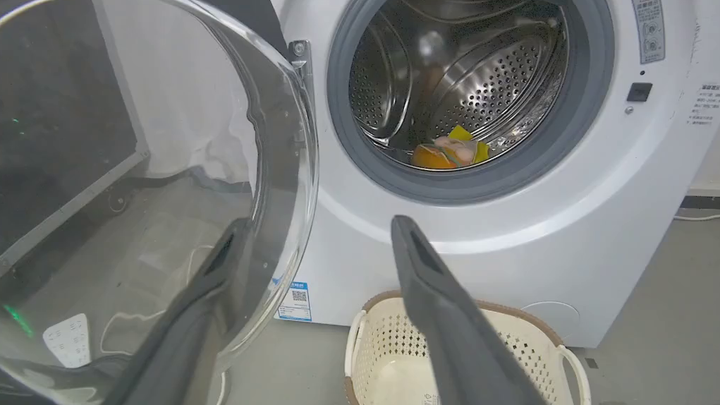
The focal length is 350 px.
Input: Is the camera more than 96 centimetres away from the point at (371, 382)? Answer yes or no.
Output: no
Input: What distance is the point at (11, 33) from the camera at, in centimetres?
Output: around 14.5 centimetres
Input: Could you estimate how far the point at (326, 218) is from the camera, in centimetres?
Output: around 54.5 centimetres
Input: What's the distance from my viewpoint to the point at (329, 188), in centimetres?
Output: around 53.5 centimetres
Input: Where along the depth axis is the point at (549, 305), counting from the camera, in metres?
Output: around 0.596 metres
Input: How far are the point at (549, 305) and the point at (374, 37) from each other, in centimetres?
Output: around 61.9 centimetres
